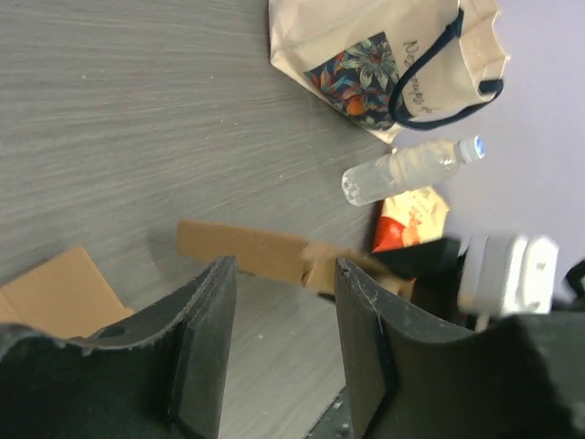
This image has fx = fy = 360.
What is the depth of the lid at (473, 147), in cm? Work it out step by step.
Physical size ~ 3.2 cm
Endpoints: (458, 153), (482, 145)
Size in the image = sqrt((482 - 458)**2 + (153 - 145)**2) = 25 px
Distance from the camera = focal length * physical size / size in the image = 360 * 3.2 / 25 = 46.1 cm
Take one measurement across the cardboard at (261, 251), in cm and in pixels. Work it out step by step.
Physical size ~ 19.5 cm
Endpoints: (177, 230), (408, 289)
Size in the image = sqrt((408 - 177)**2 + (289 - 230)**2) = 238 px
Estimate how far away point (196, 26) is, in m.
0.448
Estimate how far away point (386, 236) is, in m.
0.585
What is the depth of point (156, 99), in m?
0.380
